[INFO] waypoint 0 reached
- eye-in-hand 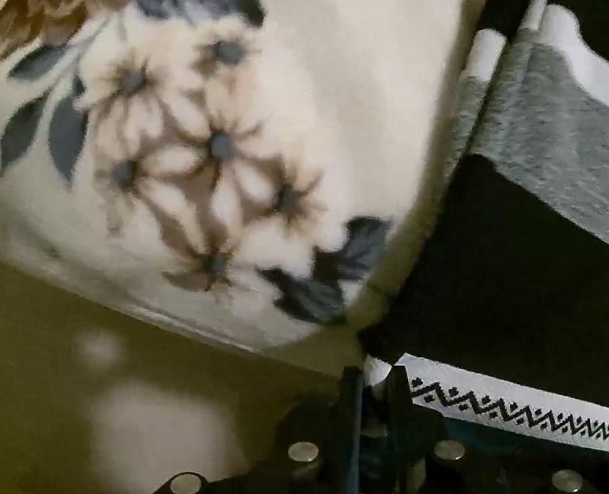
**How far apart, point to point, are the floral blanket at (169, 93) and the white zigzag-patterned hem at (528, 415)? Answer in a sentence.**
The actual distance between the floral blanket at (169, 93) and the white zigzag-patterned hem at (528, 415) is close to 18.9 cm.

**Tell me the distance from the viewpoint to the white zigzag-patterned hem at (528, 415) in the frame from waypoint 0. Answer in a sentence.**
The white zigzag-patterned hem at (528, 415) in the frame from waypoint 0 appears at a camera distance of 12.2 cm.

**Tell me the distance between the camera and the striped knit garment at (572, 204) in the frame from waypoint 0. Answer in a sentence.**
The striped knit garment at (572, 204) in the frame from waypoint 0 lies at roughly 13.0 cm from the camera.

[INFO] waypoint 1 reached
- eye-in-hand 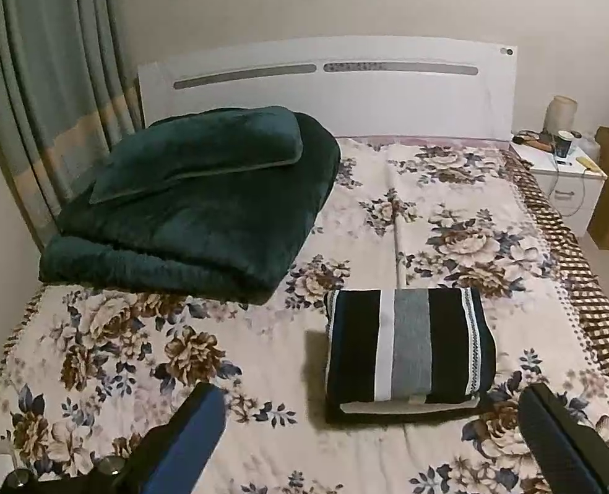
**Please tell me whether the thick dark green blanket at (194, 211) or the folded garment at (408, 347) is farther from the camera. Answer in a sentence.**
Of the thick dark green blanket at (194, 211) and the folded garment at (408, 347), the one with the larger depth is the thick dark green blanket.

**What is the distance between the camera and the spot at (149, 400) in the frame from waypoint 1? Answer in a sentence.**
The camera's distance to the spot at (149, 400) in the frame from waypoint 1 comes out to 70.2 cm.

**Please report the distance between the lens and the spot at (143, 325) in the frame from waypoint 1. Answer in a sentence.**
The range from the camera to the spot at (143, 325) in the frame from waypoint 1 is 86.8 cm.

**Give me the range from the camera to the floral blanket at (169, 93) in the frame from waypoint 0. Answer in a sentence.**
The estimated depth of the floral blanket at (169, 93) in the frame from waypoint 0 from the camera is 12.9 cm.

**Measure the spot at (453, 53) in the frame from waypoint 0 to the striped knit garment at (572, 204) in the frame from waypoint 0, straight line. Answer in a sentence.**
Between the spot at (453, 53) in the frame from waypoint 0 and the striped knit garment at (572, 204) in the frame from waypoint 0, the distance is 8.5 cm.

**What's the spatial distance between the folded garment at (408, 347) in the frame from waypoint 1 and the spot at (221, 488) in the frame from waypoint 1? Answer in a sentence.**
The spot at (221, 488) in the frame from waypoint 1 lies at a distance from the folded garment at (408, 347) in the frame from waypoint 1 of about 41.8 cm.

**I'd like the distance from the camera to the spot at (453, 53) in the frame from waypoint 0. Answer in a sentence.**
The distance from the camera to the spot at (453, 53) in the frame from waypoint 0 is 14.5 cm.

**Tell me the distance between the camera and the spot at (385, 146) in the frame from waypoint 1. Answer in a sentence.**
The scene depth at the spot at (385, 146) in the frame from waypoint 1 is 155.2 cm.

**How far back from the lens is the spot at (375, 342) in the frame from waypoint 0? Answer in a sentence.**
Along the camera's viewing axis, the spot at (375, 342) in the frame from waypoint 0 is 13.3 cm out.

